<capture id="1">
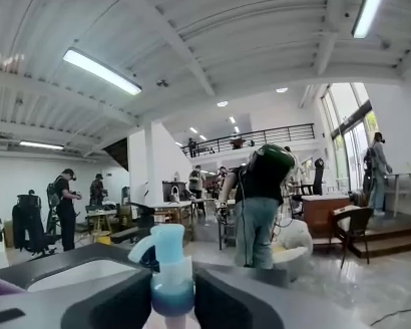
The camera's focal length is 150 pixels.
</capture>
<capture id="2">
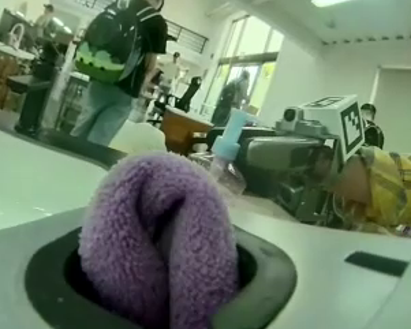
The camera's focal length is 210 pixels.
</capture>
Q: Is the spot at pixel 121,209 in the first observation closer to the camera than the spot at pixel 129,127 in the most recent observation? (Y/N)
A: N.
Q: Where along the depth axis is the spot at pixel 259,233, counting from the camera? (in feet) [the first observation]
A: Approximately 3.9ft.
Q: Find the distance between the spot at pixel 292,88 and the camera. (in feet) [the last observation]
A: Approximately 13.6ft.
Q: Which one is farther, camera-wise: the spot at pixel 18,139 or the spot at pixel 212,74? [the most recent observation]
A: The spot at pixel 212,74.
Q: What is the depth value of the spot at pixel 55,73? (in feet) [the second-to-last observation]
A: Approximately 5.0ft.
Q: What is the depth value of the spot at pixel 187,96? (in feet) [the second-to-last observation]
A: Approximately 10.1ft.
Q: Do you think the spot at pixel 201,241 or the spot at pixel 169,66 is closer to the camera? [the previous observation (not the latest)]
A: The spot at pixel 169,66.
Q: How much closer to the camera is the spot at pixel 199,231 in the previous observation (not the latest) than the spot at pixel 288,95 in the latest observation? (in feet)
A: 5.0ft.
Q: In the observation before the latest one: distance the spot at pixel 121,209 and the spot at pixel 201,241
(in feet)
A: Approximately 7.6ft.
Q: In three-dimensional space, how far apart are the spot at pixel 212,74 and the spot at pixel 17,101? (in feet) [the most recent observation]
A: Approximately 14.6ft.
